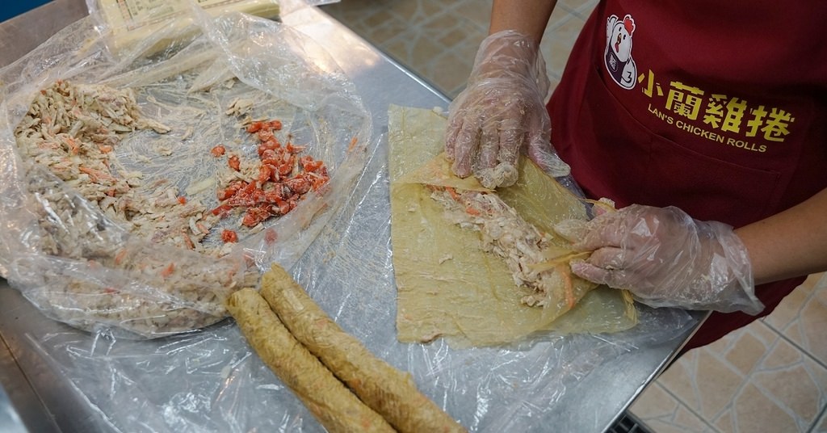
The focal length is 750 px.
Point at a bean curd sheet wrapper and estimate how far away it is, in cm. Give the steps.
Pixel: (460, 259)
Endpoints: (388, 140), (615, 331)
Span in pixels = sqrt((615 - 388)^2 + (331 - 140)^2) = 297 px
Physical span: about 30.4 cm
Depth = focal length * physical span / span in pixels = 750 * 30.4 / 297 = 76.8 cm
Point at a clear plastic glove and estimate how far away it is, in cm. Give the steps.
Pixel: (669, 259)
Endpoints: (583, 237), (752, 280)
Span in pixels = sqrt((752 - 583)^2 + (280 - 237)^2) = 174 px
Physical span: about 16.6 cm
Depth = focal length * physical span / span in pixels = 750 * 16.6 / 174 = 71.6 cm
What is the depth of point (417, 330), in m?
0.726
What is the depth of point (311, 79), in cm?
91.0
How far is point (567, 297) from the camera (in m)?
0.725
